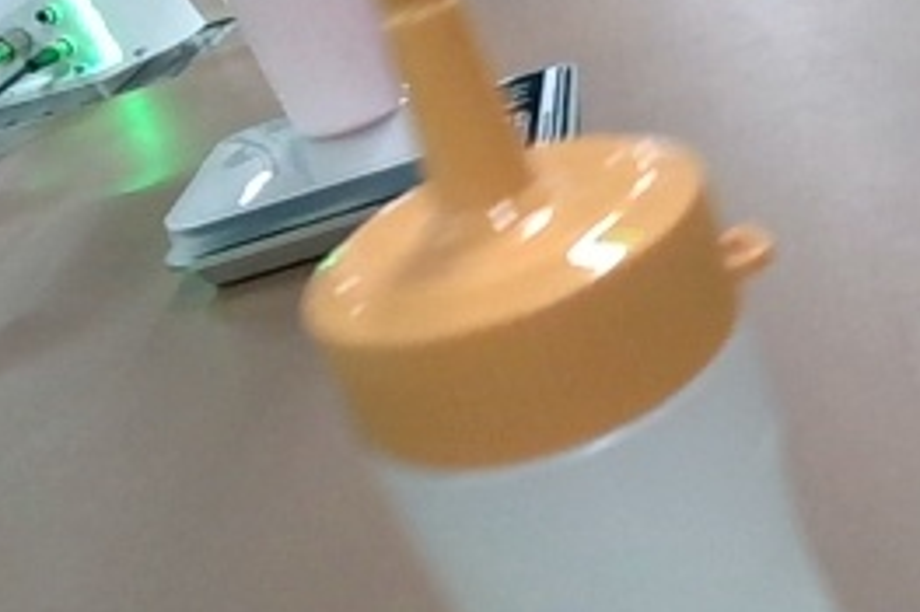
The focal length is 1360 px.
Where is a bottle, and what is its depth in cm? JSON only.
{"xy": [529, 330], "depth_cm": 14.8}
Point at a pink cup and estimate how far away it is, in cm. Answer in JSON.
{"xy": [306, 8], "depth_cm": 63.9}
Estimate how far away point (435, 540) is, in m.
0.164
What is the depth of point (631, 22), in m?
0.850
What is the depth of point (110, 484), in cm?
48.8
